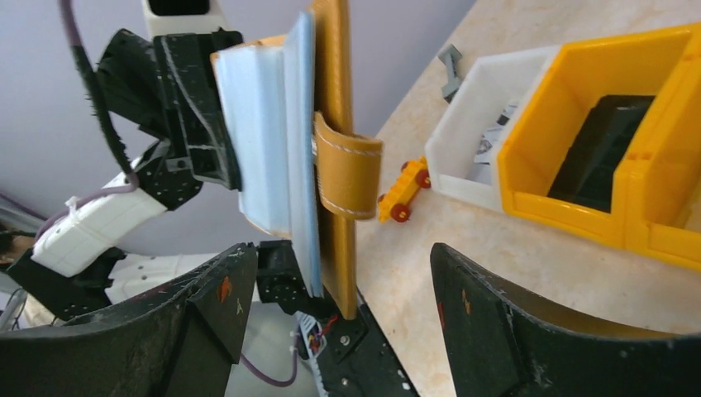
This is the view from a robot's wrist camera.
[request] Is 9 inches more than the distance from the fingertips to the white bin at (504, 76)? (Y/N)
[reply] N
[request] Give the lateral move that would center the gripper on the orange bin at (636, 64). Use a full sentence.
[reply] To be in line with the orange bin at (636, 64), the fingertips should slide 10.6 inches to the right.
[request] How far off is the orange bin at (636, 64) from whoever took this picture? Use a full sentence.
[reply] The orange bin at (636, 64) has a depth from the camera of 12.9 inches.
